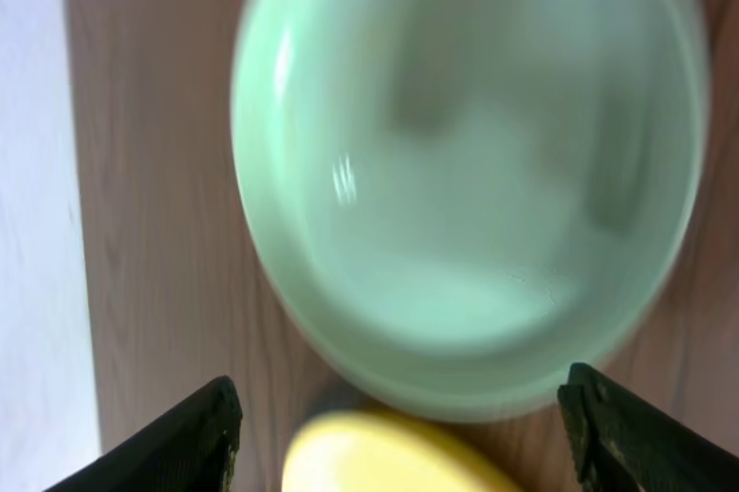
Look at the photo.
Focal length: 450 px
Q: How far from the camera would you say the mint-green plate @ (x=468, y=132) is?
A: 14.8 cm.
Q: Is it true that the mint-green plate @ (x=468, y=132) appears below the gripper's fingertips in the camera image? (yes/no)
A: No.
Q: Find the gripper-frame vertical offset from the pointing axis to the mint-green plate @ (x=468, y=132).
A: Up: 4.3 cm.
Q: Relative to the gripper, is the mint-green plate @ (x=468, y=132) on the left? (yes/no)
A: No.
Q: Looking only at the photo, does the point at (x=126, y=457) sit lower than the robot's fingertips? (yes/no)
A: Yes.
